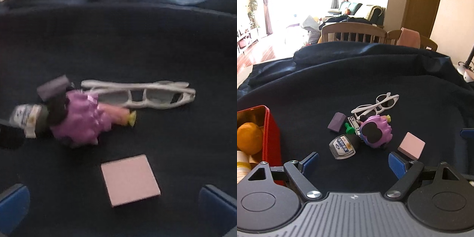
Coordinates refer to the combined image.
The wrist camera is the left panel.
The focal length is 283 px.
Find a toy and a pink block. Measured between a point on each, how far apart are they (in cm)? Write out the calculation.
Toy: pixel (80, 121), depth ≈ 24.1 cm
Pink block: pixel (129, 179), depth ≈ 23.4 cm
Offset across the image ≈ 6.4 cm
Depth offset = 24.1 - 23.4 = 0.7 cm
Distance = √(offset across the image² + depth offset²) = √(6.4² + 0.7²) = 6.4 cm
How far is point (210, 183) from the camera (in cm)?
23.9
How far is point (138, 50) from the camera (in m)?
0.364
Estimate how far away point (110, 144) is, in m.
0.272
